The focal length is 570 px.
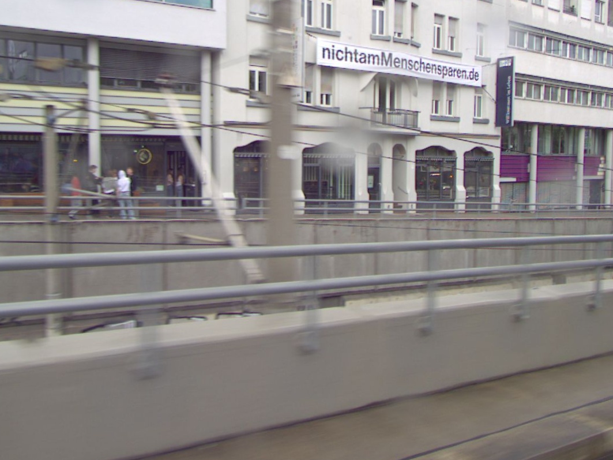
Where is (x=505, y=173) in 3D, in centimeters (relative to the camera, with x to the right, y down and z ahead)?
(1310, -365, 3935)

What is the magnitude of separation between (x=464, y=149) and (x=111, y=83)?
22302 millimetres

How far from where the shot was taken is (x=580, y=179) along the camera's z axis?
152 ft

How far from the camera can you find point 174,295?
1175 centimetres

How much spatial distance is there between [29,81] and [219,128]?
7.73m

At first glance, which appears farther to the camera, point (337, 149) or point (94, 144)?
point (337, 149)

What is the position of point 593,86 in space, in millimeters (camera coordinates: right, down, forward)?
(21127, -10300, 44207)

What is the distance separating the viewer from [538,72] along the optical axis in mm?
39495

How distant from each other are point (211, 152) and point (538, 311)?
20.4 metres

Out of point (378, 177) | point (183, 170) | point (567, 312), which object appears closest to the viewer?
point (567, 312)

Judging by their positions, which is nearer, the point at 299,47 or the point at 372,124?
the point at 299,47

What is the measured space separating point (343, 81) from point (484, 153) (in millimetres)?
12466

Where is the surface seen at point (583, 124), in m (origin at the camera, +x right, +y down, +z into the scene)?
(22.33, -8.28, 48.56)

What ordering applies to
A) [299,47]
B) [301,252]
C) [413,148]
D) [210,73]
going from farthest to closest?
[413,148], [210,73], [299,47], [301,252]

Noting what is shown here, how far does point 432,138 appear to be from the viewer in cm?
3278

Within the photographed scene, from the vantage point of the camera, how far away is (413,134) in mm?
31775

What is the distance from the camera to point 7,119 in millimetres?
19364

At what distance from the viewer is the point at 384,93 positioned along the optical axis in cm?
3046

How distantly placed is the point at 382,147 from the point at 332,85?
444 cm

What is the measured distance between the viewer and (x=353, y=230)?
14.6 m

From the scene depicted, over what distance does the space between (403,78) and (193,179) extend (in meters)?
13.4

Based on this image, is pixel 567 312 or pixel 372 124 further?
pixel 372 124

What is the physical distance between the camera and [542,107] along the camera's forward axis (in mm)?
40061
